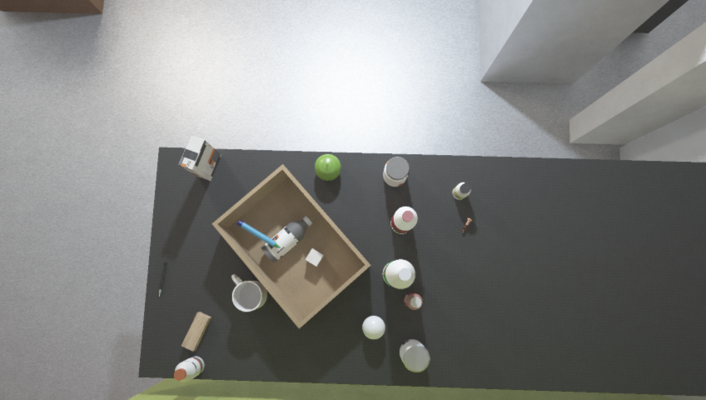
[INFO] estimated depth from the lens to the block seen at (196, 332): 1.44m.
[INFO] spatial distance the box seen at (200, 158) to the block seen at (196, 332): 0.50m.
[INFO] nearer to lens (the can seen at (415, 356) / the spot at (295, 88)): The can seen at (415, 356).
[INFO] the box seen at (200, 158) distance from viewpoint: 1.39m.
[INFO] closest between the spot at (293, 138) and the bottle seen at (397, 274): The bottle seen at (397, 274).
